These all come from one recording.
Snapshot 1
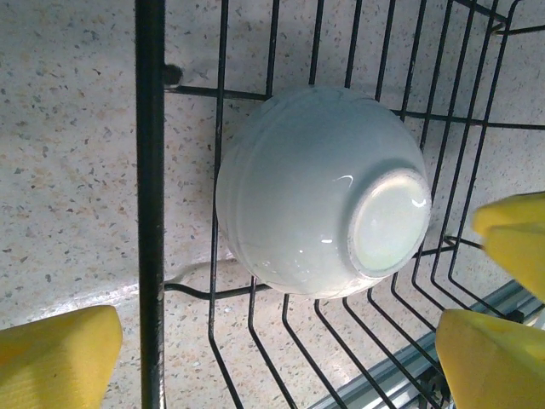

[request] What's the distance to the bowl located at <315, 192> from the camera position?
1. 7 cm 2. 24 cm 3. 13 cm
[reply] 3
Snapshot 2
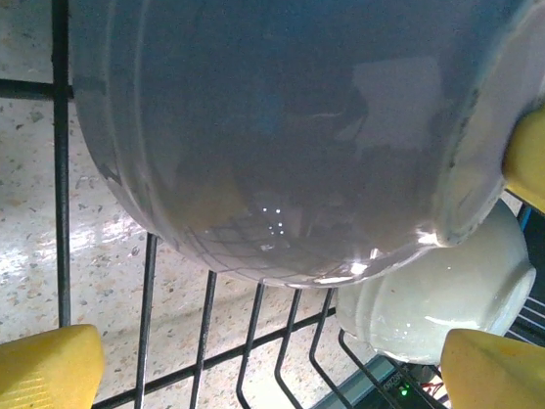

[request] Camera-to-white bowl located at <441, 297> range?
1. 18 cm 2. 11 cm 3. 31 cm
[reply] 1
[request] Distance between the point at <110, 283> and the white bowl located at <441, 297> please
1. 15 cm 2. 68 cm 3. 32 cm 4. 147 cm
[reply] 1
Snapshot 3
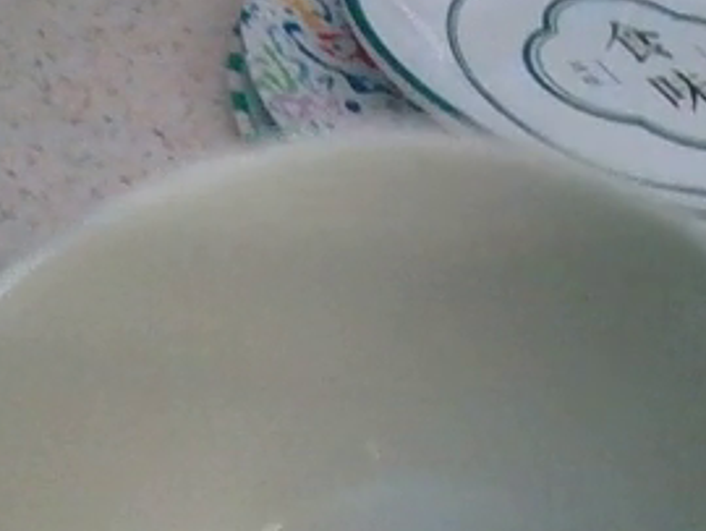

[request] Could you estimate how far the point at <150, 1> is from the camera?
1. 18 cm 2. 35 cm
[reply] 2
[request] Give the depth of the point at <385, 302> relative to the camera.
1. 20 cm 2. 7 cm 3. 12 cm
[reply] 3
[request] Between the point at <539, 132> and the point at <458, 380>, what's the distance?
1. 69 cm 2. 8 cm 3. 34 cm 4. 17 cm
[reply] 4
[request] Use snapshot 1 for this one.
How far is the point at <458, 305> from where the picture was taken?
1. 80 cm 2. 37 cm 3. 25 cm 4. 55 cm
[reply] 2
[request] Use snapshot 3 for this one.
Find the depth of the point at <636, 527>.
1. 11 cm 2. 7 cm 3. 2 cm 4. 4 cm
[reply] 1
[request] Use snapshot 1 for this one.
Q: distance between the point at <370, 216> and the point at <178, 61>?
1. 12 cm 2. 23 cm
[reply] 1
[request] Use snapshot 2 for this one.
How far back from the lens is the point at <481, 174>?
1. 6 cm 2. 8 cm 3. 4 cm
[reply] 2
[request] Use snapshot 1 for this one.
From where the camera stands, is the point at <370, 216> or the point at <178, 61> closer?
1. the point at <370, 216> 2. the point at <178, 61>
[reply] 1
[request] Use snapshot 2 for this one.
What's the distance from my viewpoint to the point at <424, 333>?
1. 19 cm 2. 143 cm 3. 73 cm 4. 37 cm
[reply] 1
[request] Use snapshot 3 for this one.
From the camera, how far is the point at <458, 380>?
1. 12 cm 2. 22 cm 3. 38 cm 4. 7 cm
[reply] 1
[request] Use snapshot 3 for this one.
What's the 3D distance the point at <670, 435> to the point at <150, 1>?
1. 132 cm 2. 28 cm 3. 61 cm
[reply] 2
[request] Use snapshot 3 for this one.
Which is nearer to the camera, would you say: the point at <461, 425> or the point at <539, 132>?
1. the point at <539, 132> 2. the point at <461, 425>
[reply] 2
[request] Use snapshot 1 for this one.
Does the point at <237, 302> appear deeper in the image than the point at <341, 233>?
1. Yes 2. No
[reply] 1
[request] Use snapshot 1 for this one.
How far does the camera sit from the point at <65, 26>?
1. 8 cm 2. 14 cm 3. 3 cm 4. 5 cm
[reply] 2
